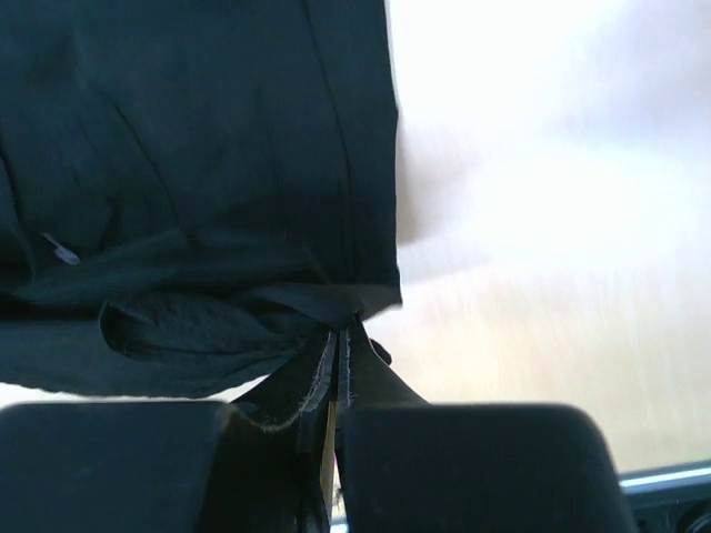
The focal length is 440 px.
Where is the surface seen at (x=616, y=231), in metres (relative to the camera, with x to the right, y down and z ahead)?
(0.131, -0.019, 0.221)

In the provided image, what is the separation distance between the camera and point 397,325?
0.257 meters

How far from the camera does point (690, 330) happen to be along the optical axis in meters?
0.235

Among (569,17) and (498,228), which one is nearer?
(569,17)

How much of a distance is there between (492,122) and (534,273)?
8.3 cm

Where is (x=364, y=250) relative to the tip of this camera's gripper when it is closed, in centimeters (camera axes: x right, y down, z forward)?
(0.9, -2.9, 8.4)

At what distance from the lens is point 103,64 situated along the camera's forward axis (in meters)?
0.205

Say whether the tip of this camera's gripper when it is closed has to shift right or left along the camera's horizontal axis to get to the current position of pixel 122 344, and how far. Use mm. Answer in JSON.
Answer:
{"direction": "left", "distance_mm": 96}

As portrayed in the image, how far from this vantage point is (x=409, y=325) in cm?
25.7

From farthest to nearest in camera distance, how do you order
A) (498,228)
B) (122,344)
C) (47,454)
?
(498,228) > (122,344) > (47,454)

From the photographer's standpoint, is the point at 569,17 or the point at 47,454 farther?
the point at 569,17

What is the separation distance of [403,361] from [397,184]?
107 millimetres

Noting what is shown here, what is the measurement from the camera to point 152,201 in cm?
22.8

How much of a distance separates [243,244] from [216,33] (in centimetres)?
9.7

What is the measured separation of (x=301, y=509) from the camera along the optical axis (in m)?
0.063

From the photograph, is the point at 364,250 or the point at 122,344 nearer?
the point at 122,344

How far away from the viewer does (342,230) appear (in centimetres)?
22.9

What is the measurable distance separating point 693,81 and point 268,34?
191 mm

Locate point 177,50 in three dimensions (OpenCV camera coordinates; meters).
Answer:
(-0.084, -0.102, 0.202)

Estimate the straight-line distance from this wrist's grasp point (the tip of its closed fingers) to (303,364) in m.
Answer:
0.050

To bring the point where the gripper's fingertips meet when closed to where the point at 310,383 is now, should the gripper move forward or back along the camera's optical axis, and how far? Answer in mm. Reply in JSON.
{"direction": "back", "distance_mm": 61}

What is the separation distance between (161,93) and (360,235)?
0.118 meters

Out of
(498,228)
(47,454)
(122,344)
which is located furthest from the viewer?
(498,228)

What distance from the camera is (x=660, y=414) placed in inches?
10.06

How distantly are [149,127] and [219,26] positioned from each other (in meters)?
0.059

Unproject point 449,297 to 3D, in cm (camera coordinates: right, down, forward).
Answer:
(5.2, 1.5, 24.7)

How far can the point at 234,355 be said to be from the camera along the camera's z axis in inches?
7.37
